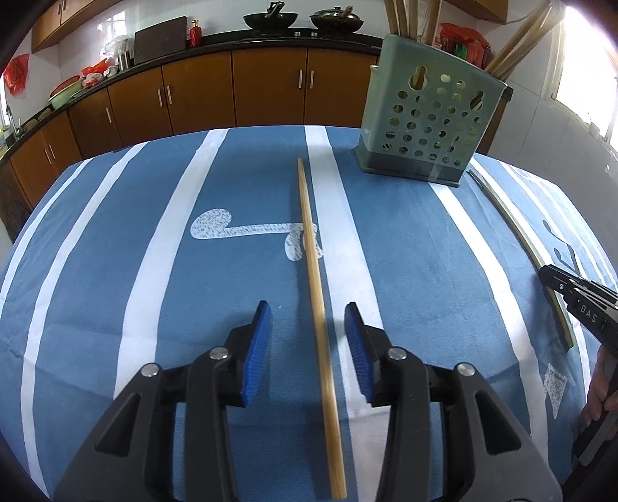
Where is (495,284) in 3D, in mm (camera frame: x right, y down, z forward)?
(158, 27, 153)

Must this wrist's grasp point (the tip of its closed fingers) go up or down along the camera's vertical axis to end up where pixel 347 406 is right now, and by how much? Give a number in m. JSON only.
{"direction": "down", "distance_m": 0.043}

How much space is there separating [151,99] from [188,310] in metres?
1.411

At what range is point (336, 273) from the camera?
0.501 ft

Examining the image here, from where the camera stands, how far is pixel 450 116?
169 millimetres

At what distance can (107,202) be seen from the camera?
18.8cm

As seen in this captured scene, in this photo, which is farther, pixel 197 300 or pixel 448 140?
pixel 448 140

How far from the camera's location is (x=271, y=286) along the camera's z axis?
0.144 metres

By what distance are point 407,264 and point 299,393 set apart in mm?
113

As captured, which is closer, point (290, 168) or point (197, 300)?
point (197, 300)

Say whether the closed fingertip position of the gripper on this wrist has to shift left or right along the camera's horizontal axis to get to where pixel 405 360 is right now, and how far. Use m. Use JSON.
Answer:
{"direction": "right", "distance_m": 0.033}

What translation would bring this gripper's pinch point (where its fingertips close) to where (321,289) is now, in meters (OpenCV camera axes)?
(0.008, -0.012, 0.012)

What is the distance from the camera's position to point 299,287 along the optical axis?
145 mm

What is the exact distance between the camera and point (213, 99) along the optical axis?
1008 millimetres

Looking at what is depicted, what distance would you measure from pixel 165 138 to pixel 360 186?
0.289 metres

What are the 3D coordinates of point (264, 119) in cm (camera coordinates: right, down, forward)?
(-24.5, -74.3, 117.2)

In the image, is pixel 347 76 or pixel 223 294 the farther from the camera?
pixel 347 76

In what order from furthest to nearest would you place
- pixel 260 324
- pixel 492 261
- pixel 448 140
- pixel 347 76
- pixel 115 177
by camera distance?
pixel 347 76
pixel 115 177
pixel 448 140
pixel 492 261
pixel 260 324

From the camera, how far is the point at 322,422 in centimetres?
9.5

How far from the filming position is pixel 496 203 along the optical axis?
0.234 m

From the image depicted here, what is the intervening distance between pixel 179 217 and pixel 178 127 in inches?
51.30

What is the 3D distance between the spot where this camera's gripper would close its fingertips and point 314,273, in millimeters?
28

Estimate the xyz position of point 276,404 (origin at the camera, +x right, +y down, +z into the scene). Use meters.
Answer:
(-0.016, 0.076, 0.100)

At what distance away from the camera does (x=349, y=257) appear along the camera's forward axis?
16.2cm

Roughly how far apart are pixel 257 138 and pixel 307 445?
0.309 meters

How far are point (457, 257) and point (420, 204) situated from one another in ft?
0.219

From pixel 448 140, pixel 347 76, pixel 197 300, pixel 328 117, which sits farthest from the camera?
pixel 328 117
